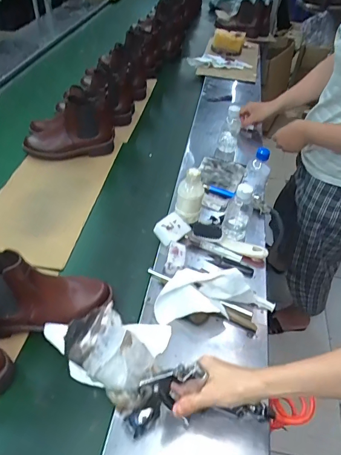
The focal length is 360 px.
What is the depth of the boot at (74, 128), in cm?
103.6
